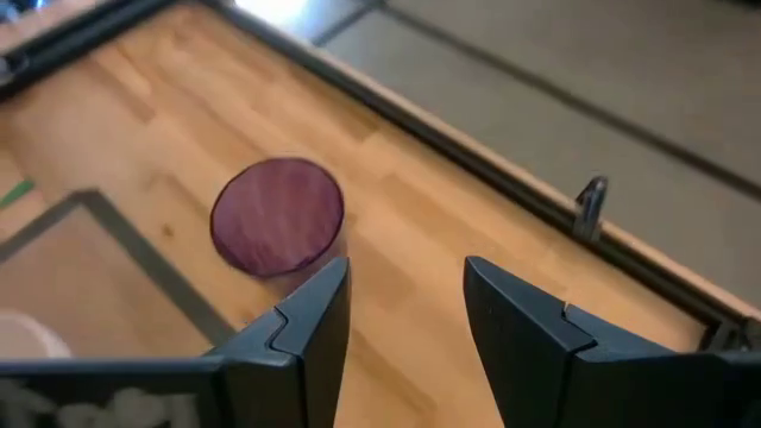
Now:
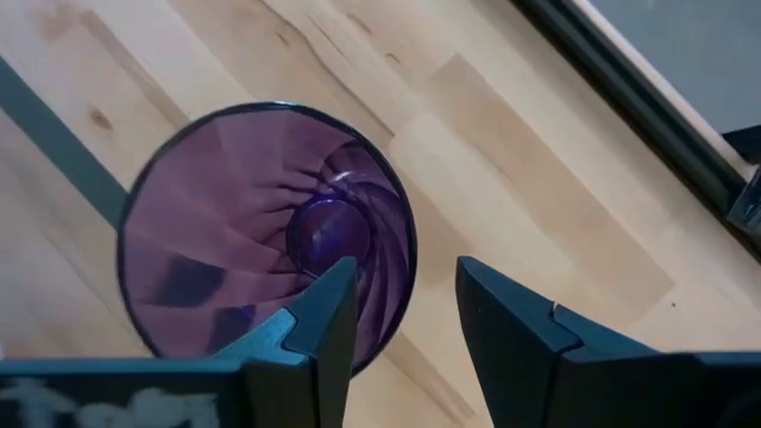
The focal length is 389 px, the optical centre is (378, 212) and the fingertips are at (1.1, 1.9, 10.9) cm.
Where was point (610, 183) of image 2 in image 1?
[501, 230]
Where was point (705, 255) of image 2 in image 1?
[575, 266]
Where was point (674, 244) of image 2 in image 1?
[555, 262]
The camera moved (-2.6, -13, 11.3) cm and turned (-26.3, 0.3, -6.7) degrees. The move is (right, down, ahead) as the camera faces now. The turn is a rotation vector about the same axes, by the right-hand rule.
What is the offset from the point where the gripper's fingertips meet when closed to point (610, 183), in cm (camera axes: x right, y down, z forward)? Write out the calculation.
In image 1: (501, 230)
Lens distortion: small
Corrected for the turn = (501, 230) rotated by (26.3, -0.3, 6.7) degrees = (517, 58)
Disparity in y = 58 − 183 = -125 px
Pixels from centre = 58 − 212 = -154 px
Depth = (focal length × move down − pixels from centre × move ahead) ÷ disparity = (389 × (-13) − (-154) × 11.3) ÷ (-125) = (-5057 − (-1740.2)) ÷ (-125) = -3316.8 ÷ (-125) = 26.5 cm
Right of the camera ≈ 16.0 cm
Down from the camera ≈ -2.0 cm
From the fingertips = (right, down, depth) − fingertips = (16.0, -2.0, 26.5) − (1.1, 1.9, 10.9) = (14.9, -3.9, 15.6) cm
Would the fingertips close on that exact spot? no
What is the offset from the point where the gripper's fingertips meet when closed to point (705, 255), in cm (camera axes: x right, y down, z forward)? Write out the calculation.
In image 1: (575, 266)
Lens distortion: small
Corrected for the turn = (575, 266) rotated by (26.3, -0.3, 6.7) degrees = (581, 107)
Disparity in y = 107 − 255 = -148 px
Pixels from centre = 107 − 212 = -105 px
Depth = (focal length × move down − pixels from centre × move ahead) ÷ disparity = (389 × (-13) − (-105) × 11.3) ÷ (-148) = (-5057 − (-1186.5)) ÷ (-148) = -3870.5 ÷ (-148) = 26.2 cm
Right of the camera ≈ 22.4 cm
Down from the camera ≈ 2.9 cm
From the fingertips = (right, down, depth) − fingertips = (22.4, 2.9, 26.2) − (1.1, 1.9, 10.9) = (21.3, 1.0, 15.3) cm
Would the fingertips close on that exact spot? no
